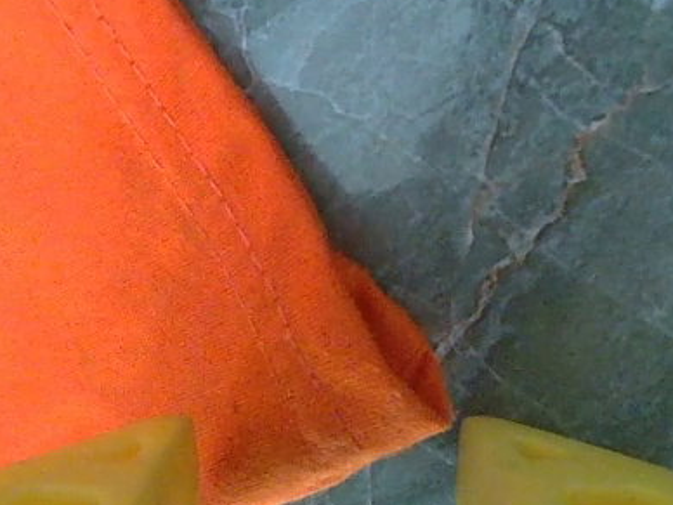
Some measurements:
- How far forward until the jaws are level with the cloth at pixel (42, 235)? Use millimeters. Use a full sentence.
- For the fingertips to be even with the cloth at pixel (42, 235), the arm must advance 26 millimeters.
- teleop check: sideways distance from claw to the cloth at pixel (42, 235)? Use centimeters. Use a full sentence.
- The lateral shift required before the jaws line up with the cloth at pixel (42, 235) is 4.6 centimeters to the left.
